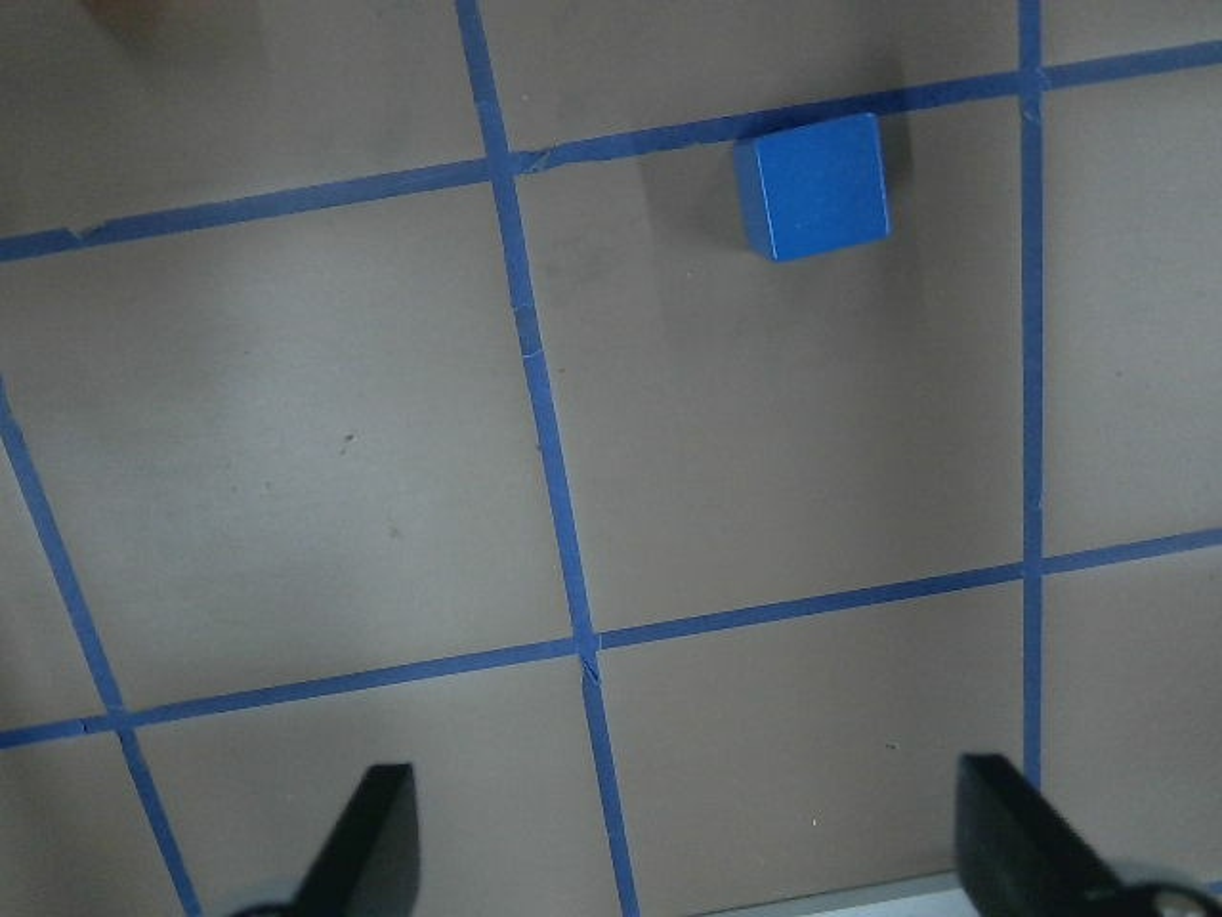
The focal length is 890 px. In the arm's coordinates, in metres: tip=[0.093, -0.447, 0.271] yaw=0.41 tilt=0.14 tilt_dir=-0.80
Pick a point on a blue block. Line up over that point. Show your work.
Blue block: pixel (812, 186)
Where the gripper would land: (609, 438)
Error right in the picture ~ 0.082 m
Error up in the picture ~ 0.113 m
Picture right, in the arm's axes = (cos(yaw), sin(yaw)) = (cos(0.41), sin(0.41)) = (0.917, 0.399)
Picture up, in the arm's axes = (-sin(yaw), cos(yaw)) = (-0.399, 0.917)
Move = error right * picture right + error up * picture up = 0.082 * (0.917, 0.399) + 0.113 * (-0.399, 0.917) = (0.030, 0.136) m
New position = tip + move = (0.093, -0.447) + (0.030, 0.136) = (0.123, -0.311) m
Length of the move = sqrt(0.030**2 + 0.136**2) = 0.139 m
Lined up before the move (within 0.02 m)? 0.139 >= 0.02, so no
